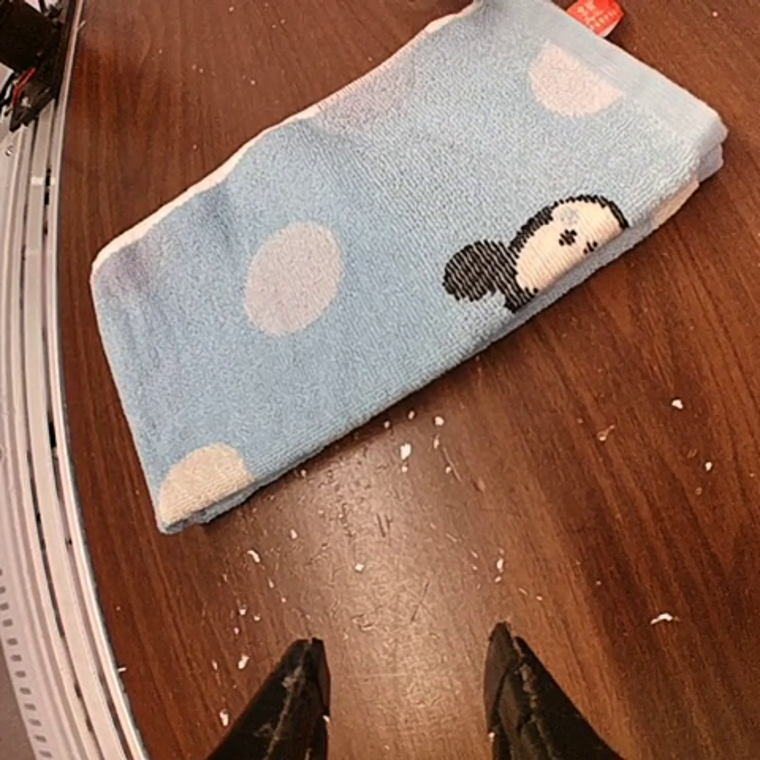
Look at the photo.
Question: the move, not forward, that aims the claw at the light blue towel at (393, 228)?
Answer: left by 0.4 cm, up by 6.1 cm

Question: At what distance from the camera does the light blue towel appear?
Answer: 18.2 cm

